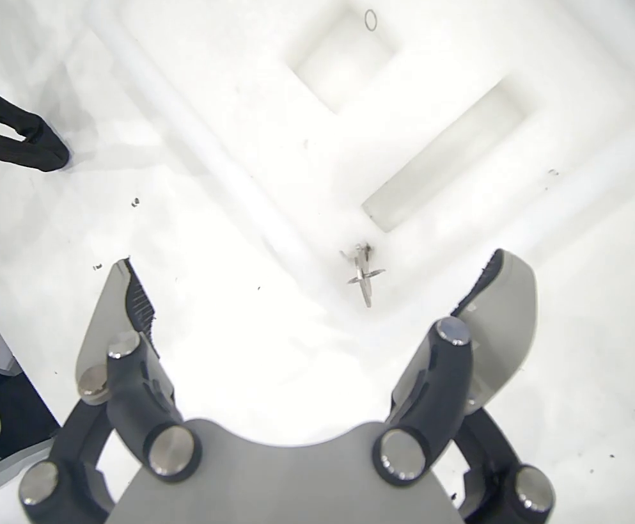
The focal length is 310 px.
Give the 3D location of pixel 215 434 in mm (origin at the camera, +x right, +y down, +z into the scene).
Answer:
(-22, 36, 63)

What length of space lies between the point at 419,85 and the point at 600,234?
0.447 feet

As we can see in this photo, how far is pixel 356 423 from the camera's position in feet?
0.803

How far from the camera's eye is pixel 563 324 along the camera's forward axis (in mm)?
193

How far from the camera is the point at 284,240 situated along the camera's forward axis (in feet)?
0.608

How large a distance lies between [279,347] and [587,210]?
0.223 metres

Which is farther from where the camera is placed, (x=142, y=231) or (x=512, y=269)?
(x=142, y=231)

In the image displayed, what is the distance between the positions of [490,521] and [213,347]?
0.235 meters

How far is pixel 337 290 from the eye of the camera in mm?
185

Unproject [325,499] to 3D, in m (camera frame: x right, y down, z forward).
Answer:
(0.001, 0.042, 0.055)

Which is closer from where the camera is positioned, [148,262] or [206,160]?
[206,160]

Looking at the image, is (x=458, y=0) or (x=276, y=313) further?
(x=276, y=313)

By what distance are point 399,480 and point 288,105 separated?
0.179 metres

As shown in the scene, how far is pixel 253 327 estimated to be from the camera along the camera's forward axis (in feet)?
0.813

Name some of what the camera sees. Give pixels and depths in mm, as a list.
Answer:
- white foam tray [231, 173]: 181 mm
- small metal key [363, 276]: 182 mm

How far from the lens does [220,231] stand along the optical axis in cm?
23.5

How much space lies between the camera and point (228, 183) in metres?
0.181

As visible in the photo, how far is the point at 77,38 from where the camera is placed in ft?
0.744
